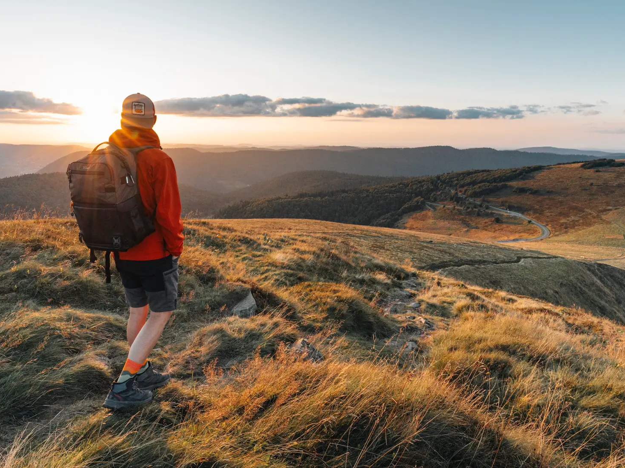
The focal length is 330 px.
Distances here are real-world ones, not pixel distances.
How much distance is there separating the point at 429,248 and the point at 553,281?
8769 millimetres

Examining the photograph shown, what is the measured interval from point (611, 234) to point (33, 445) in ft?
265

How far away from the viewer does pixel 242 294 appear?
6762 millimetres

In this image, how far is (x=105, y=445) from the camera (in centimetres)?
214

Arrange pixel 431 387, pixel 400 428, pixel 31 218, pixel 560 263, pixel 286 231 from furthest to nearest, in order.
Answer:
pixel 560 263, pixel 286 231, pixel 31 218, pixel 431 387, pixel 400 428

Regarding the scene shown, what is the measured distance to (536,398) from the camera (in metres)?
3.69

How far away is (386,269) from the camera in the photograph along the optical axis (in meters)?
14.5

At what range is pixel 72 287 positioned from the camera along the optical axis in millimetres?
5366

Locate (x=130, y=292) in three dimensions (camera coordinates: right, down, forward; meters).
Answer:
(-1.85, 0.59, 3.19)

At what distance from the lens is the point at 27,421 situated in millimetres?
2613

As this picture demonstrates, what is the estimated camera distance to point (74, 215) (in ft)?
8.73

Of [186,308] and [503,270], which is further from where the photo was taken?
[503,270]

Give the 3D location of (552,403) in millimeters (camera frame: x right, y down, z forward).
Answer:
(2600, 1849, 3748)

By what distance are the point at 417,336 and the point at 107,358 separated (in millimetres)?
5798

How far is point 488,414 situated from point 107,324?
486cm

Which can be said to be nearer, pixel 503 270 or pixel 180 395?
pixel 180 395

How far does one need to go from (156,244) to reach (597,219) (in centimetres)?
9623

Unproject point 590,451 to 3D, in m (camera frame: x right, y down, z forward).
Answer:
(2.62, 2.07, 3.29)

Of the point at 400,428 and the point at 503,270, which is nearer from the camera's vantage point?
the point at 400,428

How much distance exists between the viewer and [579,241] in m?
59.9

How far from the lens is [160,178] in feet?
9.52

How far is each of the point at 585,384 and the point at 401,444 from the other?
3152 millimetres

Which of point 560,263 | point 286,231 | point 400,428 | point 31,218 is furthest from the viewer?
point 560,263
